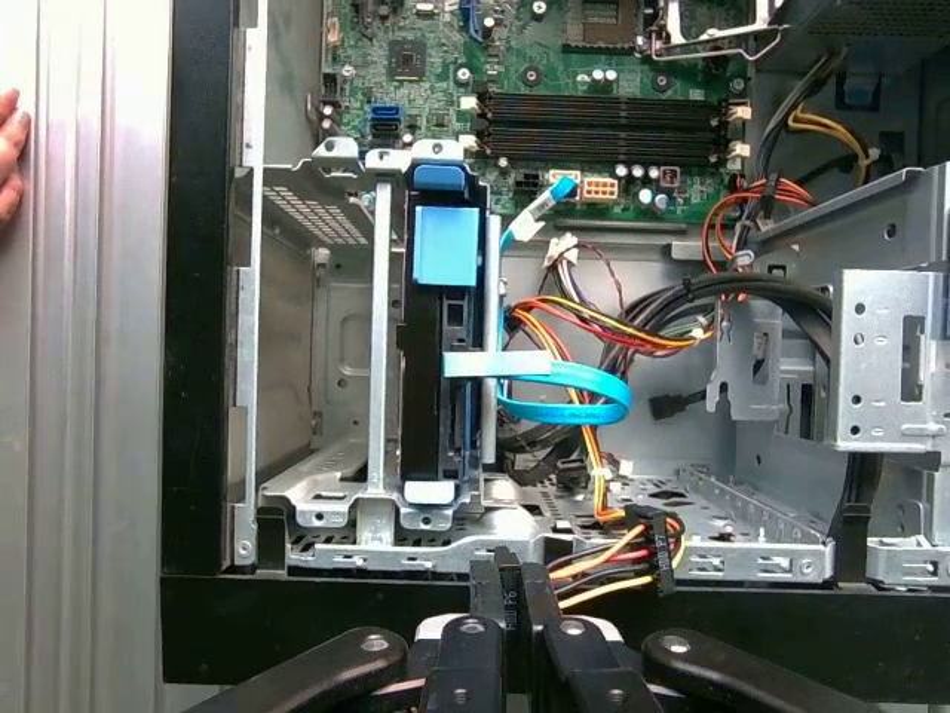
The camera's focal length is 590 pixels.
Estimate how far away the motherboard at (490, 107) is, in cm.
32.7
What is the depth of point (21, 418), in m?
0.357
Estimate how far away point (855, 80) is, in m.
0.344
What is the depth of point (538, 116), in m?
0.331
